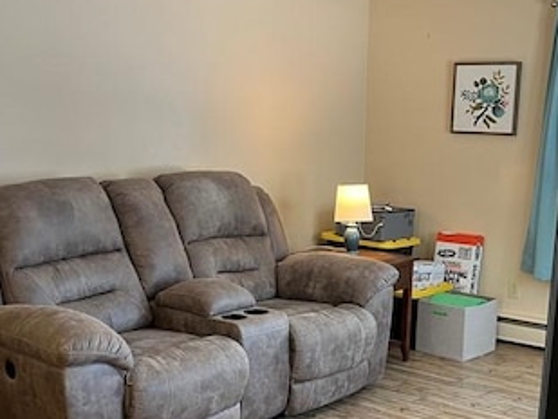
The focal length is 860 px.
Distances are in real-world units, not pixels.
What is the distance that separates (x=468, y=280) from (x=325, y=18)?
1.91 meters

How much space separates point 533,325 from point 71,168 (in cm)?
302

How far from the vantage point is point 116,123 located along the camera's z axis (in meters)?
4.42

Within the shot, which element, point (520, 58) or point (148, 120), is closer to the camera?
point (148, 120)

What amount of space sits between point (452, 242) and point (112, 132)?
2.35m

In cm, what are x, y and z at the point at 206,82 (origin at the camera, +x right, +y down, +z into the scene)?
(-40, -70, 489)

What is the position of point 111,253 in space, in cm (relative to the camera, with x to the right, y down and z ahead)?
(-78, 21, 399)

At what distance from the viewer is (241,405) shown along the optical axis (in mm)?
3623

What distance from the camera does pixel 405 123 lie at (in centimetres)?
591

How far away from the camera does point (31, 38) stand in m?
4.03

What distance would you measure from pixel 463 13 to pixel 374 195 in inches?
51.9

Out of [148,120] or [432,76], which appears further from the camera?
[432,76]

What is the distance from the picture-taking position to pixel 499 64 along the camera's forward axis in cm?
546

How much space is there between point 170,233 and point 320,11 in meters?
2.13

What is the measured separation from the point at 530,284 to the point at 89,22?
3.06 meters

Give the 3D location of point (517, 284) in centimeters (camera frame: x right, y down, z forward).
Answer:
(150, 48, 547)

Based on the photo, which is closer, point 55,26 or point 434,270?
point 55,26

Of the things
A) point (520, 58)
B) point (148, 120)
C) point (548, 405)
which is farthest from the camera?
point (520, 58)

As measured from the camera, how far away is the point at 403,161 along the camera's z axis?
19.5 feet

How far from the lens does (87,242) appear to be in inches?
153

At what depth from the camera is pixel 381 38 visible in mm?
5996

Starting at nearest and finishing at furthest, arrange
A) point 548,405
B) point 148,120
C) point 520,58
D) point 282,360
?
point 548,405 < point 282,360 < point 148,120 < point 520,58

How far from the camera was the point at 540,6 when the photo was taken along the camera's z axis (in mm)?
5303
